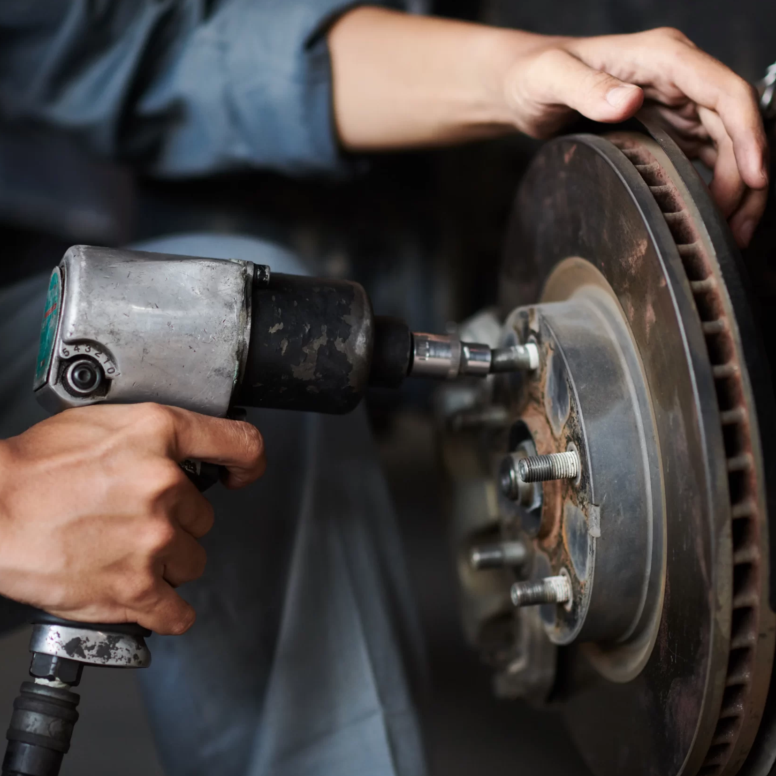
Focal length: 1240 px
Looking at the metal tool casing at column 150, row 329, how wide is it (mm)? Just the number.
=> 85
Depth reading at the metal tool casing at column 150, row 329 (mm)? Just the number.
=> 543
